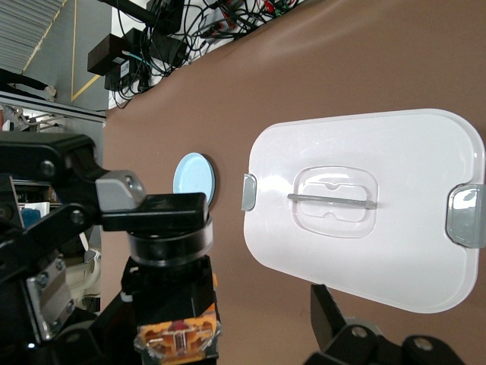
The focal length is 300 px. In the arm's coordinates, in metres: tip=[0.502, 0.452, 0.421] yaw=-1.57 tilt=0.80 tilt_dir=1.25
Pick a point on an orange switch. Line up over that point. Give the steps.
Orange switch: at (178, 340)
Where the gripper would land: (225, 290)
Error right in the image ≈ -0.013 m
Error up in the image ≈ -0.023 m
Image right, in the arm's axes = (cos(yaw), sin(yaw)) = (cos(-1.57), sin(-1.57)) = (0.001, -1.000)
Image up, in the arm's axes = (-sin(yaw), cos(yaw)) = (1.000, 0.001)
Move = error right × image right + error up × image up = -0.013 × (0.001, -1.000) + (-0.023) × (1.000, 0.001) = (-0.023, 0.013) m
Target = tip + move = (0.502, 0.452) + (-0.023, 0.013) = (0.479, 0.465) m
Distance to move = √((-0.023)² + 0.013²) = 0.026 m
Lined up to begin with (within 0.02 m)? 0.026 ≥ 0.02, so no
